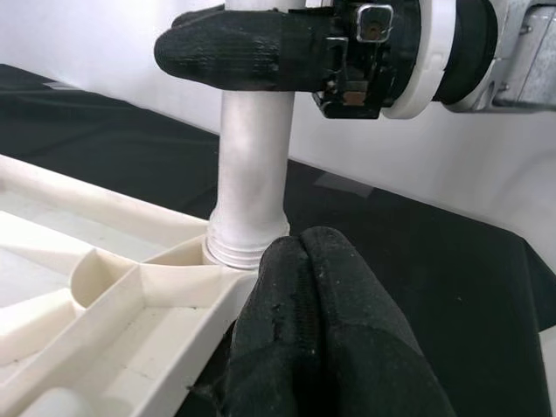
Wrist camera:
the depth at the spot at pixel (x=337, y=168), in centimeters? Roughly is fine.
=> 44 cm
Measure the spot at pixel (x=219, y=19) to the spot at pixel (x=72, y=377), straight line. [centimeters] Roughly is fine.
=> 17 cm
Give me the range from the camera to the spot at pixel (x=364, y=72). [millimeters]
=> 149 mm
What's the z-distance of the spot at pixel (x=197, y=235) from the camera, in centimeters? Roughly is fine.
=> 24 cm
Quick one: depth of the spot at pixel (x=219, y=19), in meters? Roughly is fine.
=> 0.14 m
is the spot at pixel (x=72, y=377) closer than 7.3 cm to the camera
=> no
